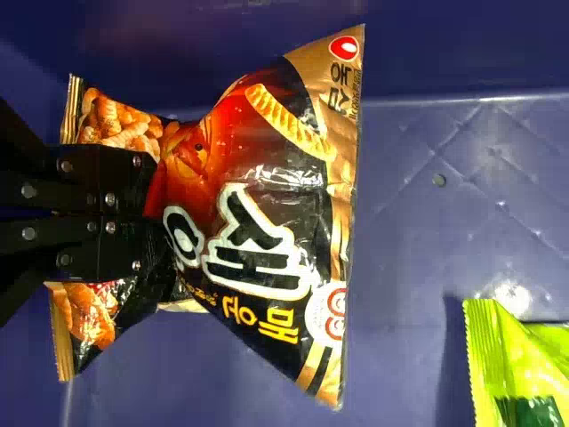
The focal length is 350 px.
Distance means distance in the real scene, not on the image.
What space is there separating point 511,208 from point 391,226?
0.073 metres

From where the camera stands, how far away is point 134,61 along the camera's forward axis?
197 mm

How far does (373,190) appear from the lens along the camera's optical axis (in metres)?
0.225

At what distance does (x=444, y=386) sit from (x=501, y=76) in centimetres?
18.7

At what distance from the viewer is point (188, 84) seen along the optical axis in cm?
21.9

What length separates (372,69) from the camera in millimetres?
205

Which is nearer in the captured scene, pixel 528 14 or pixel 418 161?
pixel 528 14

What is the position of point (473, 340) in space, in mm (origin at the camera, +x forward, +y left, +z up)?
(188, -100, -70)

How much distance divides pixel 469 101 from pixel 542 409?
0.177m

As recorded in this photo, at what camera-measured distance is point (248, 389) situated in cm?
21.0

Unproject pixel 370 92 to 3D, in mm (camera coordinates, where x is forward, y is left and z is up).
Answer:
(229, -54, 78)

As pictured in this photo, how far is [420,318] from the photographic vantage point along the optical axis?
20.6cm

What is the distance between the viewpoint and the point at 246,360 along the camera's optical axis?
0.702 feet

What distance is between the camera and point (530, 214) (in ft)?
0.690

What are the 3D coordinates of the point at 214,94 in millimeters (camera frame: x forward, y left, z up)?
(230, 48, 77)

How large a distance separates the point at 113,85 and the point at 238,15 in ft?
0.340

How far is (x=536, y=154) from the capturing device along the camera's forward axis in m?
0.217

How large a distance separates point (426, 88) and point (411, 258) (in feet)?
0.357

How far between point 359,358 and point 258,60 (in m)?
0.182
